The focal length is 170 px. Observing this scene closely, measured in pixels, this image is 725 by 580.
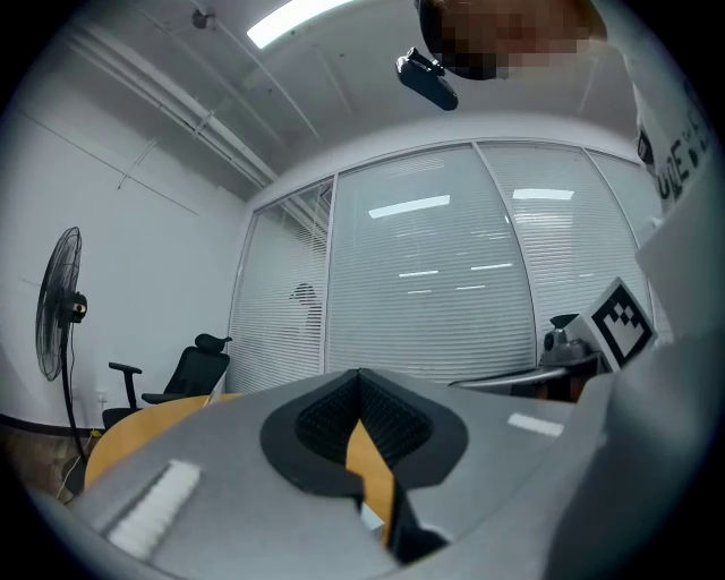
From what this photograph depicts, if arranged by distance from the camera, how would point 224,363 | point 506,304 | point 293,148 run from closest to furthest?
point 506,304 → point 224,363 → point 293,148

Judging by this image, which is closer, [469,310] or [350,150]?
[469,310]

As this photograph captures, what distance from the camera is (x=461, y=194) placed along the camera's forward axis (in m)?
0.858

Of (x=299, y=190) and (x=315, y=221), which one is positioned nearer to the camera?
(x=315, y=221)

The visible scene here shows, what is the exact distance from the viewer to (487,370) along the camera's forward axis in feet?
2.022

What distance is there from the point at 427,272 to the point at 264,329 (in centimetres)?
118.7

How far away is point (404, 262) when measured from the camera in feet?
2.958

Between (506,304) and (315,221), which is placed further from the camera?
(315,221)

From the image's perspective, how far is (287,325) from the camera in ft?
3.605

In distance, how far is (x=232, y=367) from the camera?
1239 mm

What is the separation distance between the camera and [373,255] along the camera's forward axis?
3.229 ft

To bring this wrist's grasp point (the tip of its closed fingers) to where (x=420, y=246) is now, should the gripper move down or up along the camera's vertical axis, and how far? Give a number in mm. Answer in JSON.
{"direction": "up", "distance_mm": 277}

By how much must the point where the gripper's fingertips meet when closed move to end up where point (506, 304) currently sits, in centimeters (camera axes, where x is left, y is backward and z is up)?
(-68.9, -54.2, -2.6)

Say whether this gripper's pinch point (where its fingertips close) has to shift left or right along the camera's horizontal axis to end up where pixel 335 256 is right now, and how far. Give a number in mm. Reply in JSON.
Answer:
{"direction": "left", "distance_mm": 154}

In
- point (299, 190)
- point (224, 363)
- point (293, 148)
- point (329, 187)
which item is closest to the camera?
point (224, 363)

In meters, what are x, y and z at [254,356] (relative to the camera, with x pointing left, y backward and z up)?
(0.813, -1.159, -0.540)

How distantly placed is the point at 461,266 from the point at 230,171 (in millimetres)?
2637

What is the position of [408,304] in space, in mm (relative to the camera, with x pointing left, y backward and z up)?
(-252, -842, -86)

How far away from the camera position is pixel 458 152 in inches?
36.59

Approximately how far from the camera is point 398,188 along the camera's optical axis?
3.396 ft

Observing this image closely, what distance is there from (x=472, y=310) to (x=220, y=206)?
244.1 centimetres

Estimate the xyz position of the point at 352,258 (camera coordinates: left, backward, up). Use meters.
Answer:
(0.035, -1.030, 0.174)

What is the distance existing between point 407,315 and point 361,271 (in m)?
0.362

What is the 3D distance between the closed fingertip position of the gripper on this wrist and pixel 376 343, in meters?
0.786

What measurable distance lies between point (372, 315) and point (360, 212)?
2.266 ft

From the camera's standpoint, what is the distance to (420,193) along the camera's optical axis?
3.164 feet

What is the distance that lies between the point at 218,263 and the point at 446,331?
2013 millimetres
